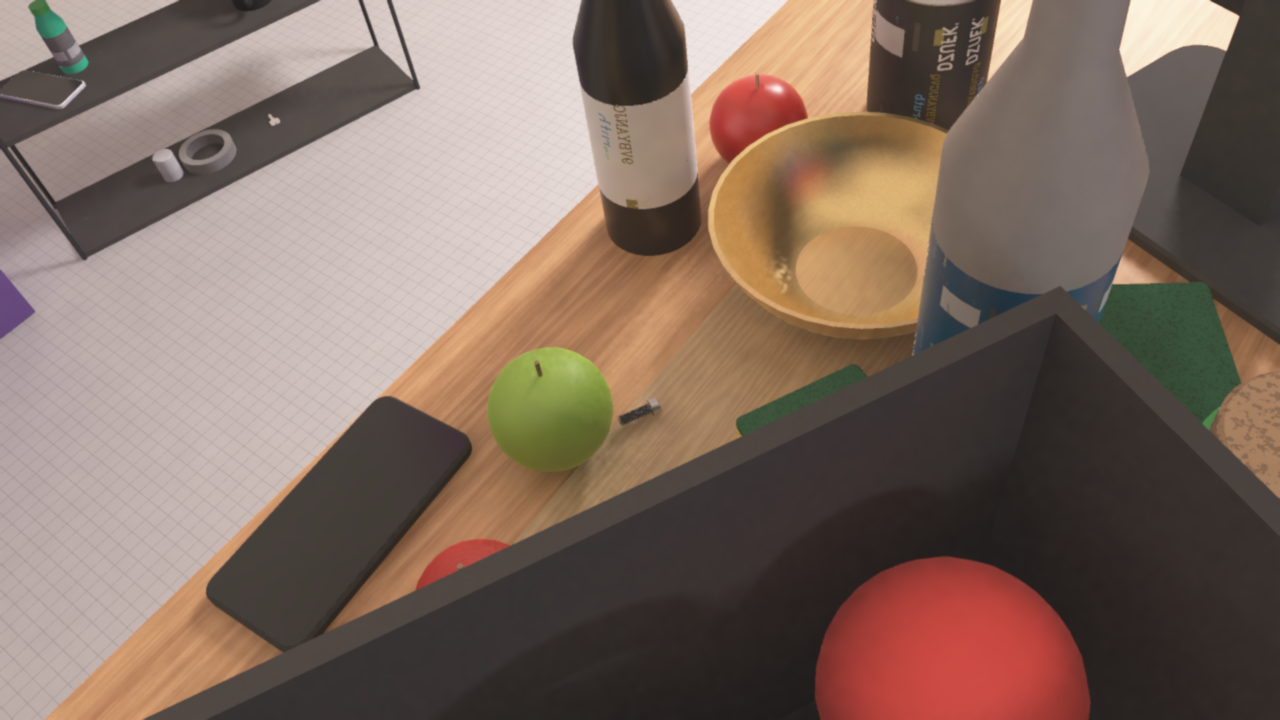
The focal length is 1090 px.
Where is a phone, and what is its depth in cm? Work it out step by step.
Position in the image: (338, 523)
Edge pixels: (247, 627), (437, 419)
Size in pixels = sqrt((437 - 247)^2 + (627 - 419)^2) = 282 px
Actual size ≈ 14.2 cm
Distance = focal length * actual size / size in pixels = 1090 * 14.2 / 282 = 54.9 cm
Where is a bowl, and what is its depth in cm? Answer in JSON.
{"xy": [832, 221], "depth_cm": 66.2}
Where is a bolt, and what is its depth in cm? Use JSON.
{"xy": [641, 411], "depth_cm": 58.8}
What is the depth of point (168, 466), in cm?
170.5
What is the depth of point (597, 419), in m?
0.546
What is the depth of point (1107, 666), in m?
0.394
